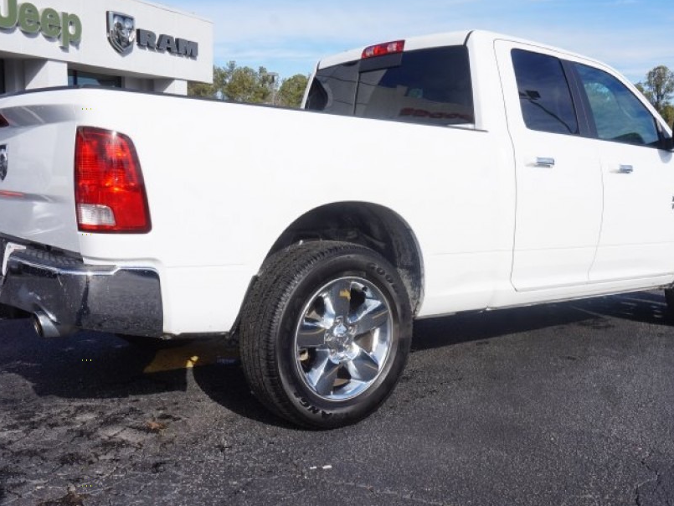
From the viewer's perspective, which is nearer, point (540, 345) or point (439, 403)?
point (439, 403)

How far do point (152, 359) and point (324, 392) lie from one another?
1575 millimetres

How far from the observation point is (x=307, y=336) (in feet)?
11.1

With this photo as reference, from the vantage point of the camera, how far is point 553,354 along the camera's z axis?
4.92 m

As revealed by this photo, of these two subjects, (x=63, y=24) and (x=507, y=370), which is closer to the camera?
(x=507, y=370)

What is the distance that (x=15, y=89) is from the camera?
65.1 ft

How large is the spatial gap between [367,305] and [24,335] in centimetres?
275

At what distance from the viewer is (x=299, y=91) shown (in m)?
35.9

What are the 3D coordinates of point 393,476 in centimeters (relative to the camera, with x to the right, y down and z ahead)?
(22, 88, 297)

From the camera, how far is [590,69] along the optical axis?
4.97 meters

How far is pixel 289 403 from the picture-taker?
328 cm

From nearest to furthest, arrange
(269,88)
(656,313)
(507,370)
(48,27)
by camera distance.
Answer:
(507,370) → (656,313) → (48,27) → (269,88)

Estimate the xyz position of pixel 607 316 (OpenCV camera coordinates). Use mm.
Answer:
(2250, 526, 6237)

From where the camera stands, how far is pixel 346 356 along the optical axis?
3584mm

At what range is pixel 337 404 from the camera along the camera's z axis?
3.45 m

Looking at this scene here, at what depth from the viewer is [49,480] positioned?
2.89 meters

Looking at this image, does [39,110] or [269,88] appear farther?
[269,88]

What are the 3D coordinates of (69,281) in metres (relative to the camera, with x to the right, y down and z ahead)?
(-1.04, 0.11, 2.94)

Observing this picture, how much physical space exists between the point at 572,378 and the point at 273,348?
2061 millimetres

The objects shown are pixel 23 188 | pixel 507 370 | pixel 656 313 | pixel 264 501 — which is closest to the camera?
pixel 264 501

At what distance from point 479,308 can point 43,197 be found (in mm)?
2329

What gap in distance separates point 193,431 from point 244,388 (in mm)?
645

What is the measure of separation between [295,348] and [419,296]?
903 millimetres
